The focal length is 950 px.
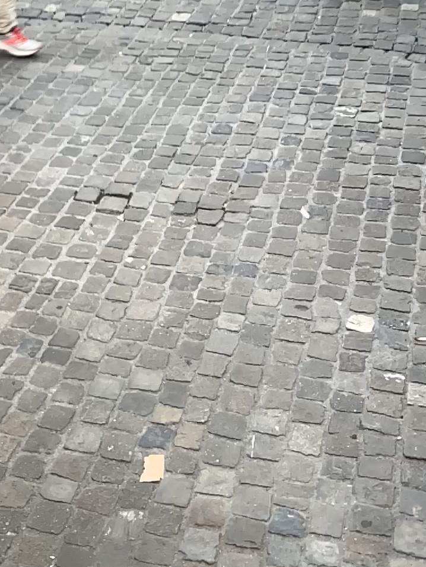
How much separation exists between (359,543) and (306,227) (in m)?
1.43

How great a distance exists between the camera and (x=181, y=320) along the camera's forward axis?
3048mm

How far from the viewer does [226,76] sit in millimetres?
4639

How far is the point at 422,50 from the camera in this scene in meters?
4.93

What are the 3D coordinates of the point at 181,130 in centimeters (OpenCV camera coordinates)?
(-14, -68, 416)

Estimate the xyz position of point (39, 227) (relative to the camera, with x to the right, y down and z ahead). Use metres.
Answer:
(-0.65, -0.21, 3.50)

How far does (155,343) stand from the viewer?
2.96m

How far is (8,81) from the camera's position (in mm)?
4592

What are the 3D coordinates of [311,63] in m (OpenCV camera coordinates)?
(0.49, -1.10, 4.77)

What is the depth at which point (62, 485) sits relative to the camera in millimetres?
2476

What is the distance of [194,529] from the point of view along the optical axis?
2366mm

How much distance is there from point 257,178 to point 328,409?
1.34 meters

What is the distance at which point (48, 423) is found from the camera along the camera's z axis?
2663 millimetres

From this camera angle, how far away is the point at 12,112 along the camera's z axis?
4.31 m
